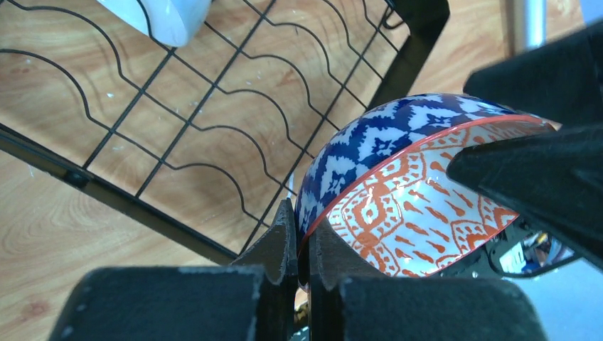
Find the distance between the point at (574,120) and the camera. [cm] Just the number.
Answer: 14.5
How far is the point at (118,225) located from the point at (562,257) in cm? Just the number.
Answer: 57.7
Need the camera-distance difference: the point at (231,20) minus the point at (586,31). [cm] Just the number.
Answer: 13.7
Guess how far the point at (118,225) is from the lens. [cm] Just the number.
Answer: 23.3
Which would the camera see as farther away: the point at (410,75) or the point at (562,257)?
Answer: point at (562,257)
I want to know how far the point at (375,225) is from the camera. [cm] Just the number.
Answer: 17.1
